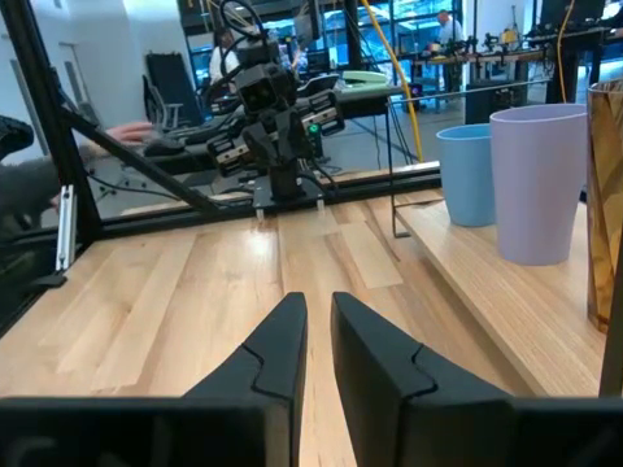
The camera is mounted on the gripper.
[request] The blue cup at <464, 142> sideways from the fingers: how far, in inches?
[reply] 6.9 to the right
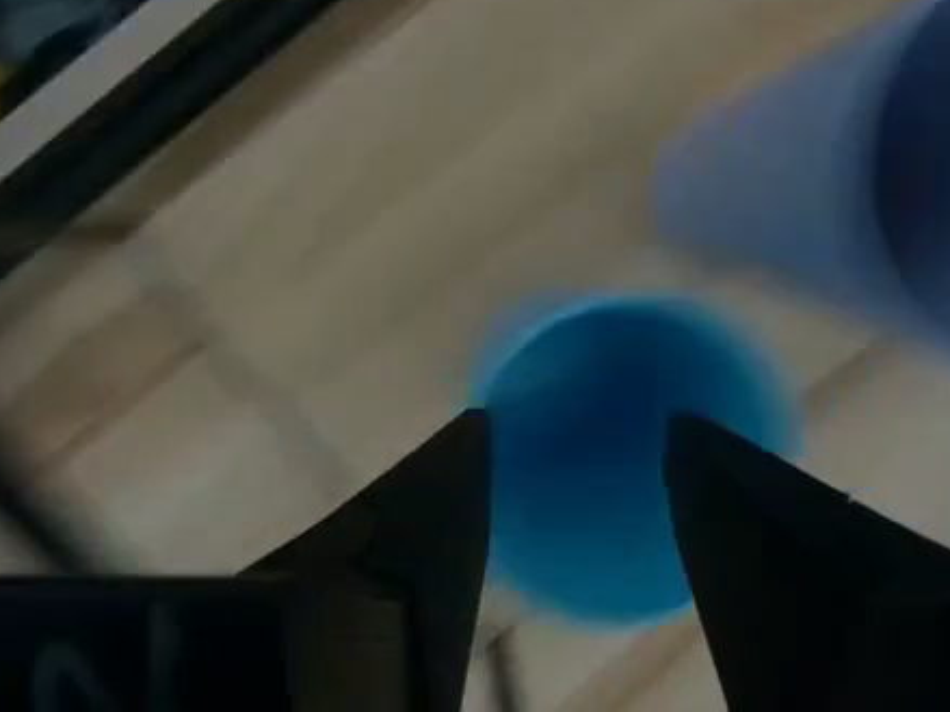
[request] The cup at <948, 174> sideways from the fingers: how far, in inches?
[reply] 3.9 to the right
